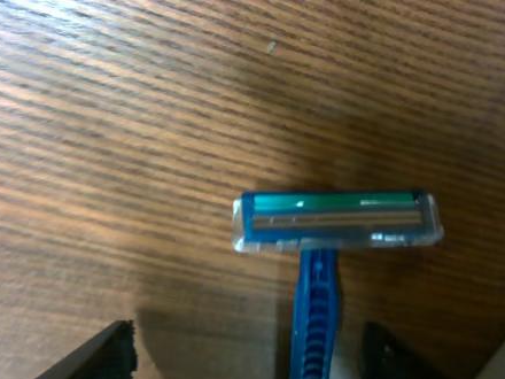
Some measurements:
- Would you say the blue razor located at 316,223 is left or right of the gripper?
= right
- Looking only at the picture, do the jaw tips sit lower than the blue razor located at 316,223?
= yes
